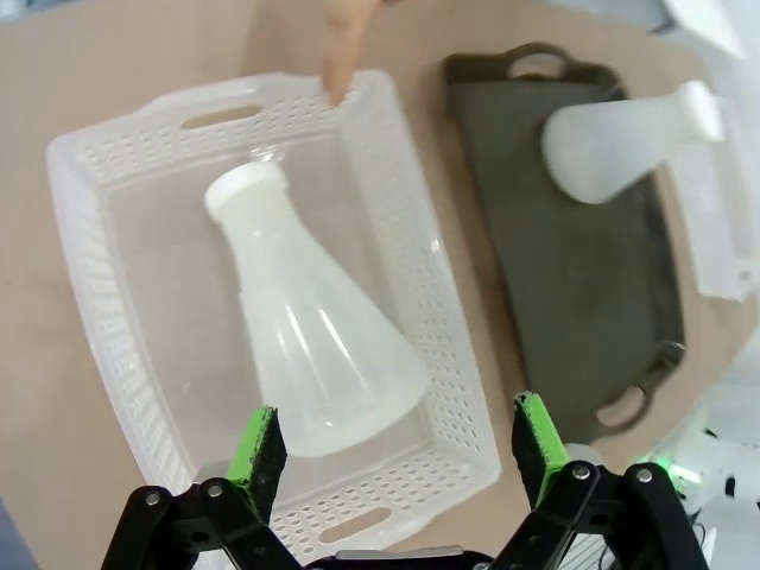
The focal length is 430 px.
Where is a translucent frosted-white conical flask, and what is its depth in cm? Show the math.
Pixel: (315, 355)
Opposite edges: (242, 165), (369, 437)
Apparent span = √((369 − 242)² + (437 − 165)²) = 300 px
Physical span ≈ 17.3 cm
Distance from the camera = focal length × physical span ÷ apparent span = 430 × 17.3 ÷ 300 = 24.8 cm
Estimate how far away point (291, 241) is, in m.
0.24
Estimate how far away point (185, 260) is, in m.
0.27
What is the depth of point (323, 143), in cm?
31.1
